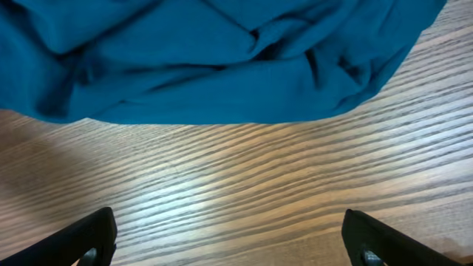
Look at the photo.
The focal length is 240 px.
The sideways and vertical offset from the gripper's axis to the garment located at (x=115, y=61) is 8.9 centimetres to the left and 4.5 centimetres up.
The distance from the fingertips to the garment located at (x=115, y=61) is 14.9 centimetres.
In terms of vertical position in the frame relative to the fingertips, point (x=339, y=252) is further down.
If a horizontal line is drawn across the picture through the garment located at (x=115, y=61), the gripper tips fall below it.
